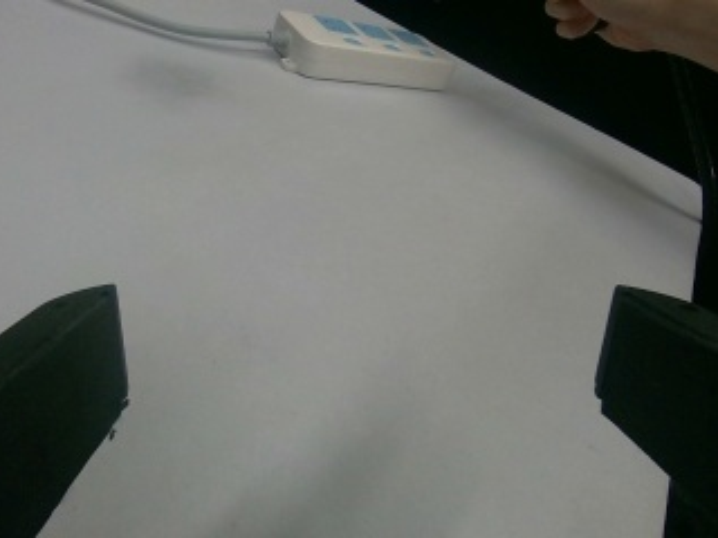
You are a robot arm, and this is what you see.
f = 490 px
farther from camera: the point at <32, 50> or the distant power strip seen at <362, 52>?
distant power strip seen at <362, 52>
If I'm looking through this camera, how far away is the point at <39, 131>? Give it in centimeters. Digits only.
22.8
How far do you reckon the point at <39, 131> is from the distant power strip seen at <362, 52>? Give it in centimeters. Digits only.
25.8
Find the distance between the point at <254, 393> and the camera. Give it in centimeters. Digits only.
17.0
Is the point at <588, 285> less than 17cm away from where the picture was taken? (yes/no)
No.
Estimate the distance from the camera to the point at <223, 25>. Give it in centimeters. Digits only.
41.2
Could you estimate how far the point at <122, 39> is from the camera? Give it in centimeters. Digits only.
32.6
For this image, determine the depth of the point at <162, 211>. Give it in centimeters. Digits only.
21.8
